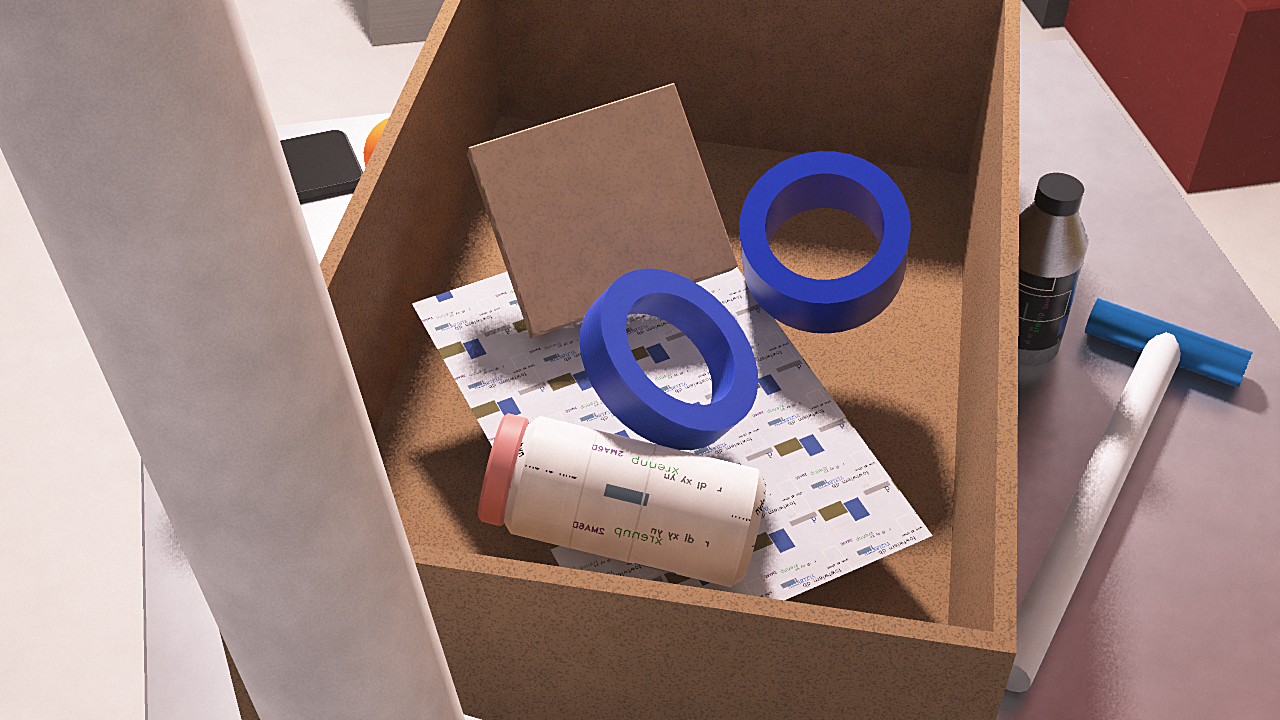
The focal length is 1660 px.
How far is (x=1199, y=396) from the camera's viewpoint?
1140 millimetres

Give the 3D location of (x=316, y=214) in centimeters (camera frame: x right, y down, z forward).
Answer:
(-24.5, -11.0, 125.6)

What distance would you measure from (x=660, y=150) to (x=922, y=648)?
1.339 ft

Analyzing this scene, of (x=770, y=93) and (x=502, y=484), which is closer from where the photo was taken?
(x=502, y=484)

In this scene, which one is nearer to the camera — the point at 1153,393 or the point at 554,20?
the point at 1153,393

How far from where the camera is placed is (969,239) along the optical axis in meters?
1.21

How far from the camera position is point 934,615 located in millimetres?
995

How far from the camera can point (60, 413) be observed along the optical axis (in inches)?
93.31

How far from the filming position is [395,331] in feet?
3.64

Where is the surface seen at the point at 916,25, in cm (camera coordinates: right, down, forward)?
(20.4, -24.7, 122.5)

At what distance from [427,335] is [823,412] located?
11.55 inches

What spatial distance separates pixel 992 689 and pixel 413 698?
0.32 m

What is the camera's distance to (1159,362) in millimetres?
1127

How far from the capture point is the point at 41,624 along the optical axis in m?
2.10

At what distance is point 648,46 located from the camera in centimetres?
127.7

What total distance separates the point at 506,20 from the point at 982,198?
0.40 metres

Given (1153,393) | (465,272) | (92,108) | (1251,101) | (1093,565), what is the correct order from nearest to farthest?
(92,108) → (1093,565) → (1153,393) → (465,272) → (1251,101)
